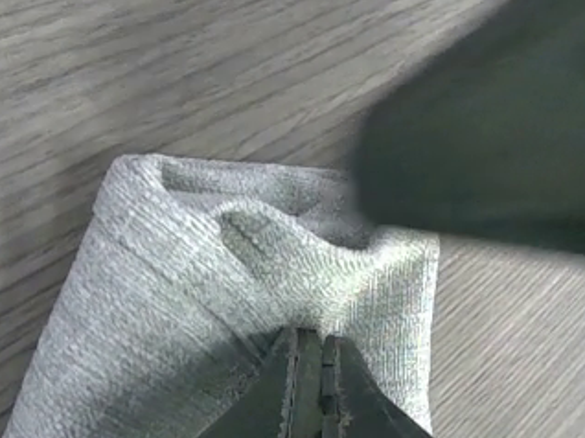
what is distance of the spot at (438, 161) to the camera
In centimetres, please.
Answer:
The depth of the spot at (438, 161) is 8.0 centimetres.
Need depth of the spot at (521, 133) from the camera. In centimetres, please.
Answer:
Looking through the camera, the spot at (521, 133) is about 7.6 centimetres away.
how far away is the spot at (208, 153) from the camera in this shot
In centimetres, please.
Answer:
The distance from the camera to the spot at (208, 153) is 15.0 centimetres.
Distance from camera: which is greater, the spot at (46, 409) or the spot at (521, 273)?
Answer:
Measured from the camera, the farther of the spot at (46, 409) and the spot at (521, 273) is the spot at (521, 273).
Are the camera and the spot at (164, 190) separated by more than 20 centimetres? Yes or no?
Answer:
No
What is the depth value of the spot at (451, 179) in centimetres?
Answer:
The spot at (451, 179) lies at roughly 8.0 centimetres from the camera.
